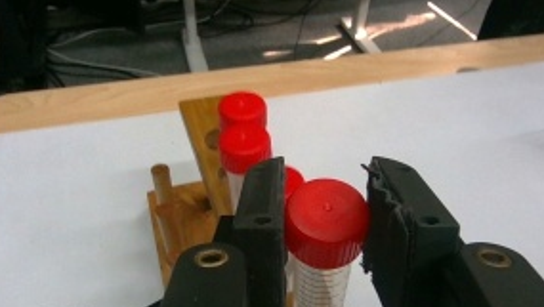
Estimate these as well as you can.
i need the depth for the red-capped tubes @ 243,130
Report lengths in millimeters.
About 167 mm from the camera.
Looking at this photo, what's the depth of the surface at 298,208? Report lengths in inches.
About 3.5 in from the camera.
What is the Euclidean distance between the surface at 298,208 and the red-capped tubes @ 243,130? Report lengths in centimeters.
It comes to 8.2 cm.
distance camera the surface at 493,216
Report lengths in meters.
Estimated at 0.313 m.
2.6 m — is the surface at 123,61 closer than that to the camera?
yep
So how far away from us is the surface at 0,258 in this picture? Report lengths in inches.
About 10.6 in.
